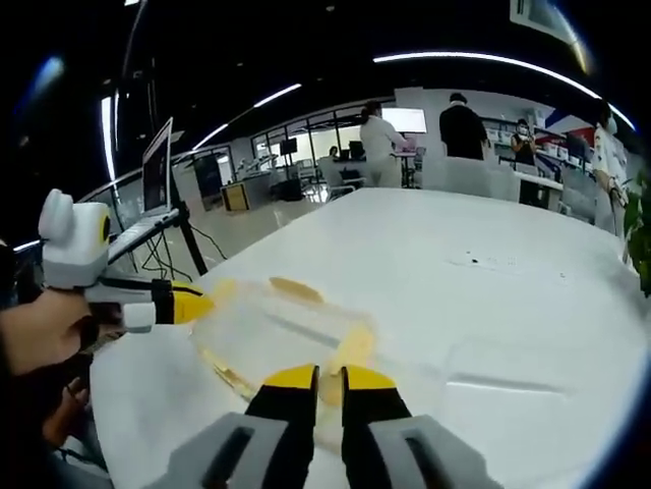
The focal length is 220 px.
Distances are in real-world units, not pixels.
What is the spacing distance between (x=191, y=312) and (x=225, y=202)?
4.96 meters

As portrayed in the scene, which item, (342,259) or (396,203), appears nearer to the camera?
(342,259)

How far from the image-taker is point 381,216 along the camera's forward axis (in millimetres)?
586

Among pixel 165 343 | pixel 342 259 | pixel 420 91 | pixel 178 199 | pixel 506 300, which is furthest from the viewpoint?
pixel 420 91

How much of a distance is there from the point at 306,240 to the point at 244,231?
264.7 centimetres

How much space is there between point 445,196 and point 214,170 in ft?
18.35

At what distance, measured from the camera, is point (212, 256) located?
2.29 metres

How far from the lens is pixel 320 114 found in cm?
406.1

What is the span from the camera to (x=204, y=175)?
4.54 metres

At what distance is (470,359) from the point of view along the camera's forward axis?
164 mm

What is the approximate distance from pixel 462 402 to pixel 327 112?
17.052ft

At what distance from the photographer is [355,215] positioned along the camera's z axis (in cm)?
62.2

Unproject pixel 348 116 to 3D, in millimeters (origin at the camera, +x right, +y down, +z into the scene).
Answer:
(466, -3153, 3860)

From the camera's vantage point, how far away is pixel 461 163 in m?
0.71

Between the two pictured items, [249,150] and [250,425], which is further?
[249,150]

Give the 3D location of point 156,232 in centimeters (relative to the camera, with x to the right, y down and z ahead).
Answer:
(-40.5, -6.8, 38.3)

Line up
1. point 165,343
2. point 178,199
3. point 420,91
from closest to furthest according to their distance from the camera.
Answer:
point 165,343 → point 178,199 → point 420,91

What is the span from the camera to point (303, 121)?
4274mm

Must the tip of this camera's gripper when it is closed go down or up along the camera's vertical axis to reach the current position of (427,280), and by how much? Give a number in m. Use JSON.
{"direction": "up", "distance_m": 0.027}

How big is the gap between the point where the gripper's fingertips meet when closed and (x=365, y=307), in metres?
0.15

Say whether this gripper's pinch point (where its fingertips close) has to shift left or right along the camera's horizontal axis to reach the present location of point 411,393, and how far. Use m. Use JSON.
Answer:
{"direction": "right", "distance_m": 0.064}

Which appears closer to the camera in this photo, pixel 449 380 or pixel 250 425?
pixel 250 425

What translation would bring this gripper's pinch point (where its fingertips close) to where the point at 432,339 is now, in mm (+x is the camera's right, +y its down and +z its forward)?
(103, 29, 73)

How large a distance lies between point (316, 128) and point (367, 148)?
3.26 metres

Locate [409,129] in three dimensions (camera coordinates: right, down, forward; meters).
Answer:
(0.978, -1.562, 2.047)

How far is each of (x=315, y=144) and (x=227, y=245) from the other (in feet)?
10.93

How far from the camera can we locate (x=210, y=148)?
448.4 centimetres
